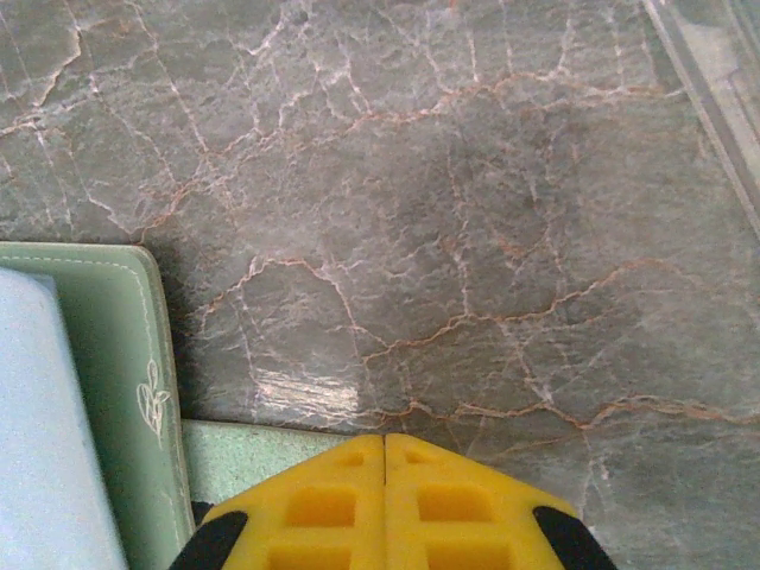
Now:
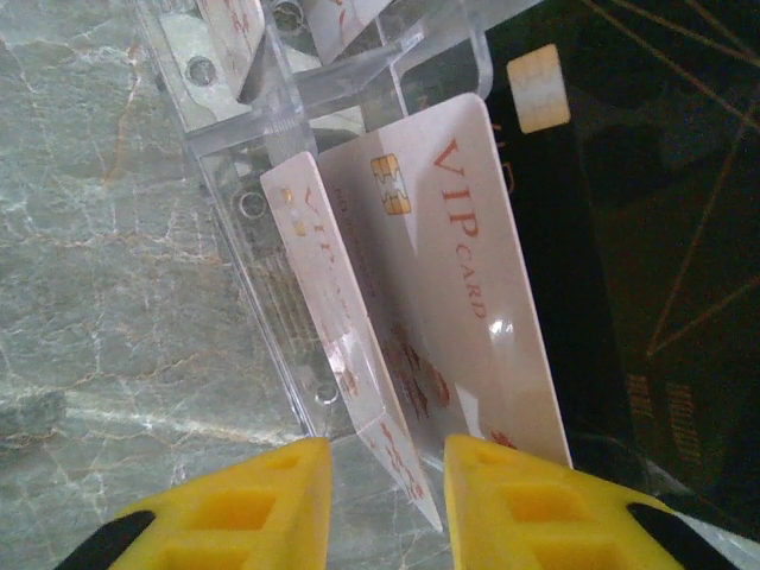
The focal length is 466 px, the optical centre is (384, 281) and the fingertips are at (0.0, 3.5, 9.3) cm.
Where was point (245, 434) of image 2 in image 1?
[716, 406]
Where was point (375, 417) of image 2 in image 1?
out of view
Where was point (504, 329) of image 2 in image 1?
out of view
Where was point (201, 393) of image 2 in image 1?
[632, 337]
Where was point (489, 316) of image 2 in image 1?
out of view
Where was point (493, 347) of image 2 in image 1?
out of view
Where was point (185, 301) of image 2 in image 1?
[599, 176]
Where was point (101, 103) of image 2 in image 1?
out of view
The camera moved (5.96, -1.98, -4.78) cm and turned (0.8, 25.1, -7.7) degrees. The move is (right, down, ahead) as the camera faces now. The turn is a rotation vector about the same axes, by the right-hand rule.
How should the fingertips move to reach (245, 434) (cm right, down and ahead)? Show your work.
Match in image 1: (716, 406)
Lens distortion: small
With the camera's turn undone = (716, 406) rotated by (-0.8, -25.1, 7.7) degrees = (455, 416)
Shift in x = 455 - 245 = 210 px
Pixels from centre = 455 - 384 = 71 px
Depth = (focal length · move right - pixels from centre · move ahead) / shift = (466 · 5.96 - 71 · (-4.78)) / 210 = (2777.36 - (-339.38)) / 210 = 3116.74 / 210 = 14.8 cm
Right of the camera = (x - centre x) · depth / focal length = (245 - 384) · 14.8 / 466 = -4.4 cm
Down from the camera = (y - centre y) · depth / focal length = (434 - 281) · 14.8 / 466 = 4.9 cm
From the fingertips = (right, down, depth) - fingertips = (-4.4, 4.9, 14.8) - (0.0, 3.5, 9.3) = (-4.4, 1.4, 5.5) cm
Between the fingers? no
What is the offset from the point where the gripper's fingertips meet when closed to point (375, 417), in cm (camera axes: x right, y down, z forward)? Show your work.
Match in image 1: out of view, so can't triangulate
Depth ≈ 10.9 cm
Right of the camera = (x - centre x) · depth / focal length = (375 - 384) · 10.9 / 466 = -0.2 cm
Down from the camera = (y - centre y) · depth / focal length = (417 - 281) · 10.9 / 466 = 3.2 cm
From the fingertips = (right, down, depth) - fingertips = (-0.2, 3.2, 10.9) - (0.0, 3.5, 9.3) = (-0.2, -0.3, 1.6) cm
Between the fingers? no
